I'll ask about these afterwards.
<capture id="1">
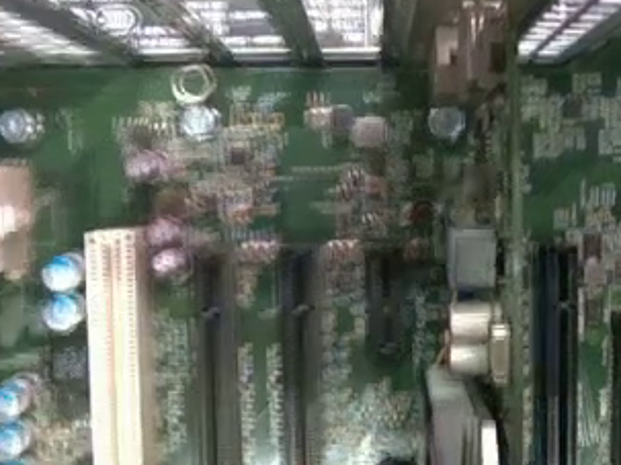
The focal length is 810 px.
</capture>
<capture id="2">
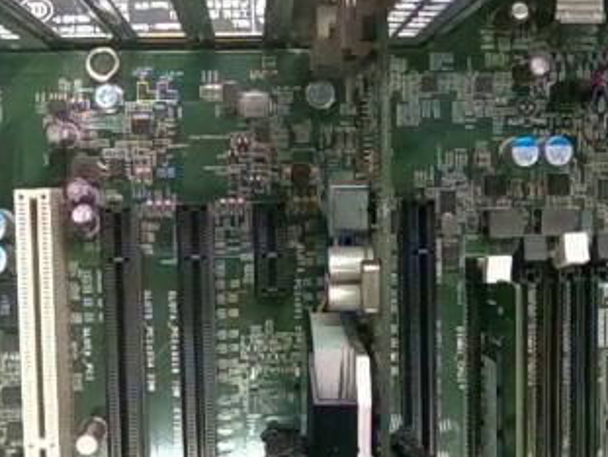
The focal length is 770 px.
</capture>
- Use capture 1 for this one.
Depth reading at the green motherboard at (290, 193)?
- ~19.6 centimetres
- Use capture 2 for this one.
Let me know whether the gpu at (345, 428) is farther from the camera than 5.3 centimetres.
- Yes
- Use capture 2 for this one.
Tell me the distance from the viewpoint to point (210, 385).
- ~21.5 centimetres
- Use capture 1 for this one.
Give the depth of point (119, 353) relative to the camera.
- ~19.2 centimetres
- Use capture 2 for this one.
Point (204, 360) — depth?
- ~21.5 centimetres
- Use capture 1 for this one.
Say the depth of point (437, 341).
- ~19.4 centimetres
